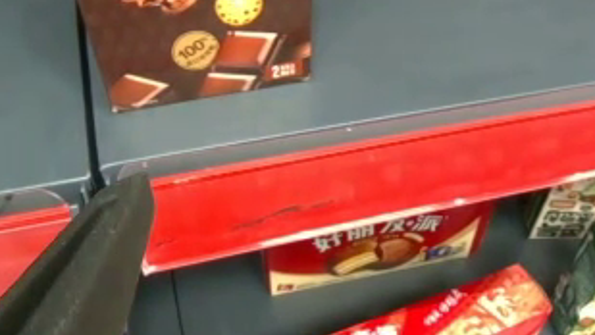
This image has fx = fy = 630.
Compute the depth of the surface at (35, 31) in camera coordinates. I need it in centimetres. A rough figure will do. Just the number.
33
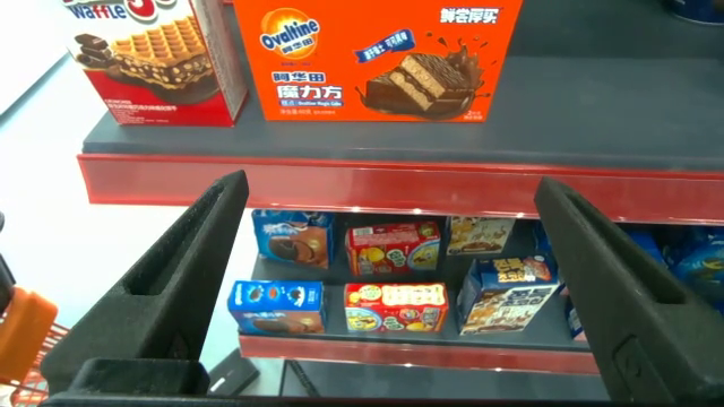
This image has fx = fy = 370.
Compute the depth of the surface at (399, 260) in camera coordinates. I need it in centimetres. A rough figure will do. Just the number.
58
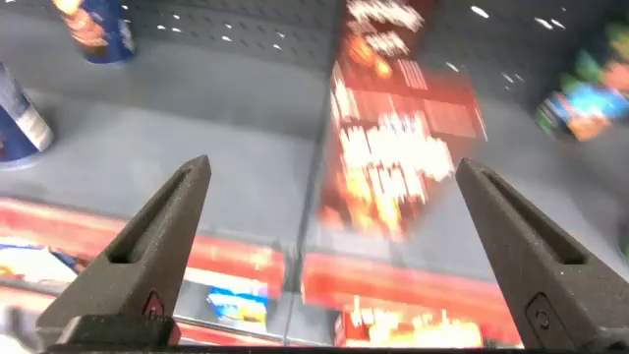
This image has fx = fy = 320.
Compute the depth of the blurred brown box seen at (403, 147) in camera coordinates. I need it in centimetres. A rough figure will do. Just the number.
24
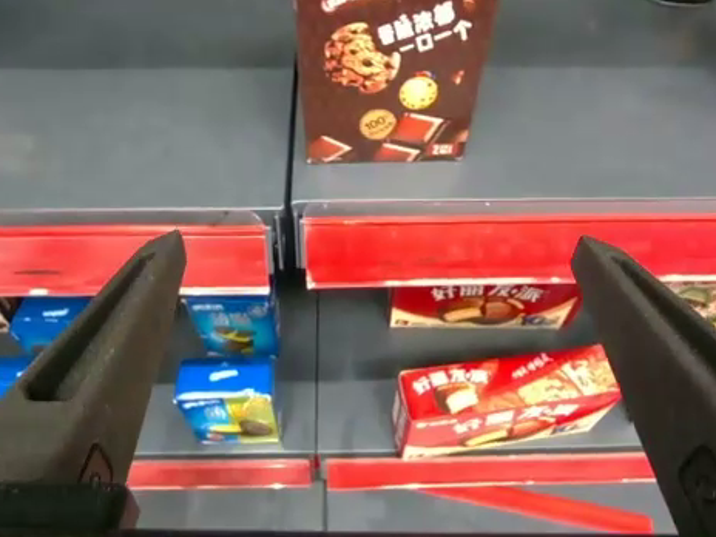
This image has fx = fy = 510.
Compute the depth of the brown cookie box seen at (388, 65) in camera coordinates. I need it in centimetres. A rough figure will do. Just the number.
25
